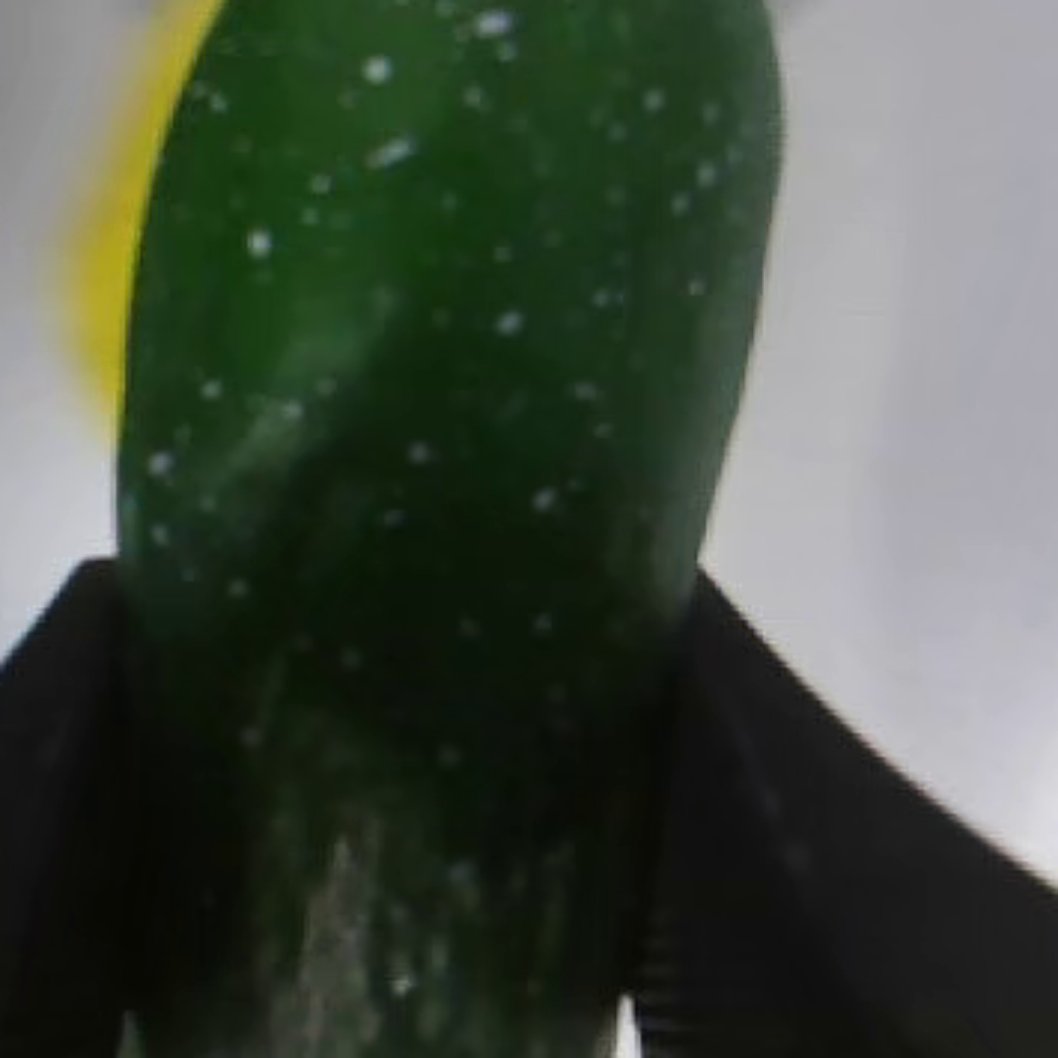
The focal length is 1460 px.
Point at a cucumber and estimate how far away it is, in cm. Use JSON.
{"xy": [454, 242], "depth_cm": 8.1}
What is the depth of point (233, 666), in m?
0.089
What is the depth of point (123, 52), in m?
0.195
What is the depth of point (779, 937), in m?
0.070
